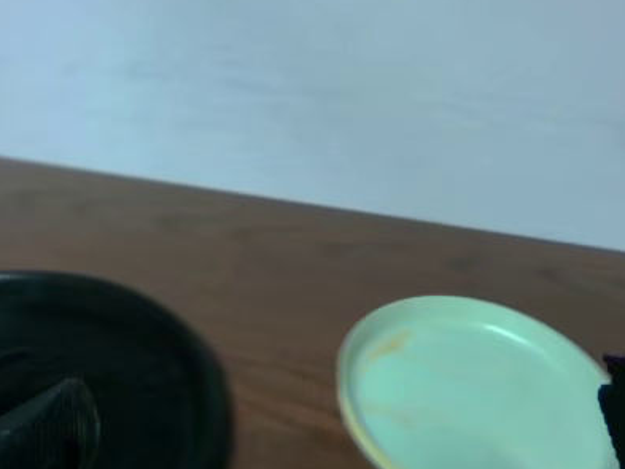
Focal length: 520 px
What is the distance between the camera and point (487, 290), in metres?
Roughly 0.474 metres.
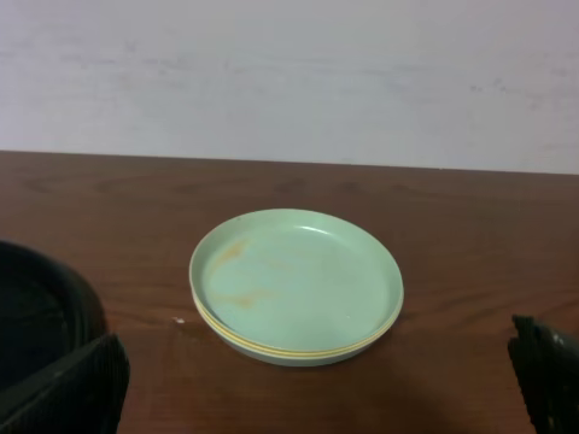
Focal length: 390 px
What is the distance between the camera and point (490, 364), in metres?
Roughly 0.289 metres.
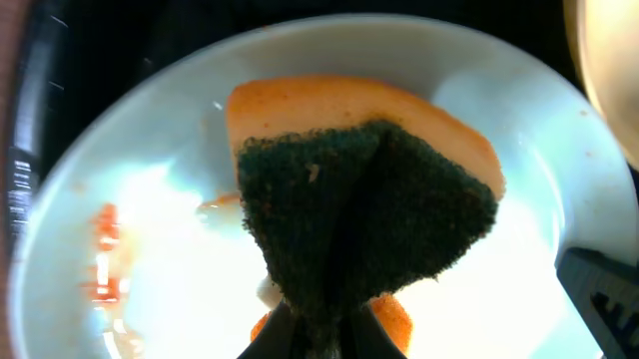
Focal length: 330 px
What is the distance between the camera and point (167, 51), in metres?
Roughly 0.082 metres.
